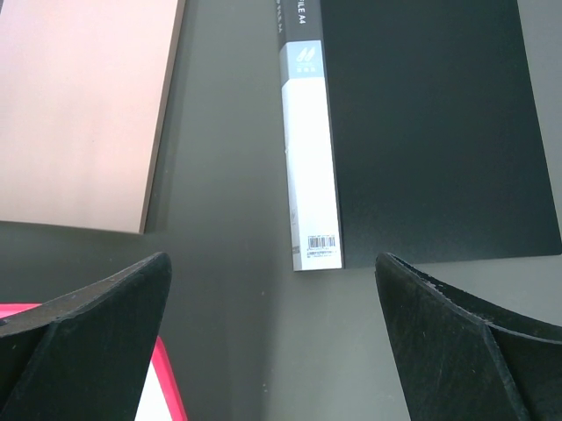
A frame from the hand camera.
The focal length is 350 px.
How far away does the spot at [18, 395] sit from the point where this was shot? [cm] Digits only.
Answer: 6.3
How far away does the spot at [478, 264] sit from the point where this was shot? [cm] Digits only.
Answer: 31.3
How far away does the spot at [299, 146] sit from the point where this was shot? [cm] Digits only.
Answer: 33.2
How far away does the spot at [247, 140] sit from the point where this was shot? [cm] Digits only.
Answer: 35.5
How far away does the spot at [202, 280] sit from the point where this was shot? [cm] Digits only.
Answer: 33.9
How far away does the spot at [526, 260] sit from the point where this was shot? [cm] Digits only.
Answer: 30.9
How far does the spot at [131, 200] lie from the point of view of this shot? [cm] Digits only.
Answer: 33.9
